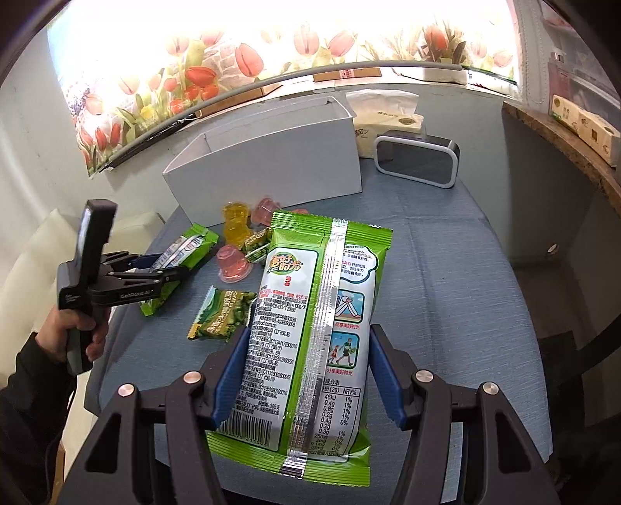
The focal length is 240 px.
Prompt: What's the spatial distance between point (262, 119) and point (271, 310) in cm?
Response: 44.9 cm.

Prompt: How far into the scene is point (507, 203), counting from the camera in cm?
Response: 57.4 cm.

Prompt: Out of point (263, 225) and point (468, 228), which one is the farther away?
Response: Point (263, 225).

Prompt: If I'm looking through this camera, how far away is point (148, 376) in cm?
Response: 21.4 cm.

